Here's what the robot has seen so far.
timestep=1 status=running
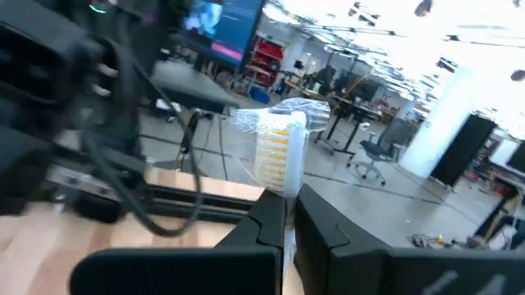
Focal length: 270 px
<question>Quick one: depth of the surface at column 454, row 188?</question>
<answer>Depth: 570 centimetres.</answer>
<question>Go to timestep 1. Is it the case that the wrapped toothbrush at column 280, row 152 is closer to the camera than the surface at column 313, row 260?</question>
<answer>no</answer>
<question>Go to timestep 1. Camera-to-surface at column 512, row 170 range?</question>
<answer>Estimated at 280 centimetres.</answer>
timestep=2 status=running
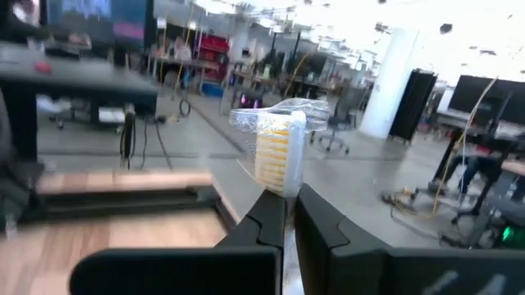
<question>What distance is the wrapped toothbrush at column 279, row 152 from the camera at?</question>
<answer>Estimated at 9 centimetres.</answer>
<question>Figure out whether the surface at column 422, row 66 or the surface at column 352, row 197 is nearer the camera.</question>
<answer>The surface at column 352, row 197 is in front.</answer>
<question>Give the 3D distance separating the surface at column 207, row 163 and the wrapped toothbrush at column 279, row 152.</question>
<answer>About 285 centimetres.</answer>
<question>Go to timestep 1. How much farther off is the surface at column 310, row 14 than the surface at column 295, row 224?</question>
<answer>522 centimetres.</answer>
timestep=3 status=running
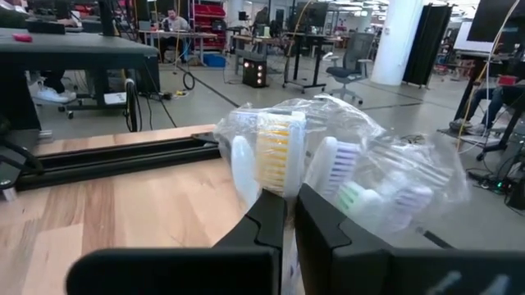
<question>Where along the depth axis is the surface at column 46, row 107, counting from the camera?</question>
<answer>I'd say 301 centimetres.</answer>
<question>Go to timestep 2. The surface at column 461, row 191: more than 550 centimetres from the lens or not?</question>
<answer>no</answer>
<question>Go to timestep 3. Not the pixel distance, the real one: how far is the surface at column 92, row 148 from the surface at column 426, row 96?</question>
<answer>Estimated: 583 centimetres.</answer>
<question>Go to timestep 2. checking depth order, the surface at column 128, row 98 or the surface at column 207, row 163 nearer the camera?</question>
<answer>The surface at column 128, row 98 sits closer.</answer>
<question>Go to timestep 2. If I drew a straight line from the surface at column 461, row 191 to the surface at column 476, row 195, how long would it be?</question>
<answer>Approximately 18 centimetres.</answer>
